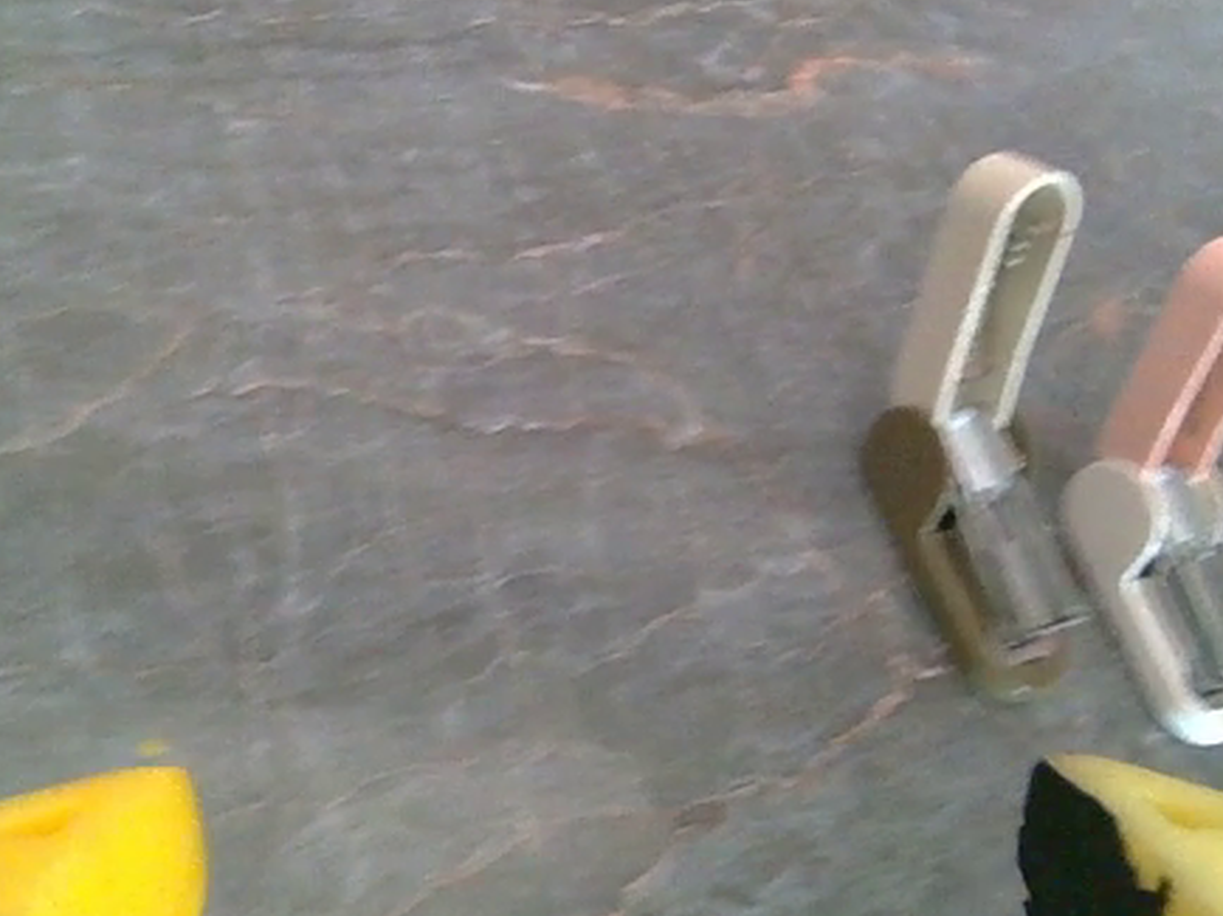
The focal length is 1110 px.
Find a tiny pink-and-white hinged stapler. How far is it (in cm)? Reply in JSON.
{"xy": [1151, 511], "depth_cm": 25.0}
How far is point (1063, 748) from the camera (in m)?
0.236
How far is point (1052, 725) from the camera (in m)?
0.238
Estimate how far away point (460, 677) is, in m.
0.193
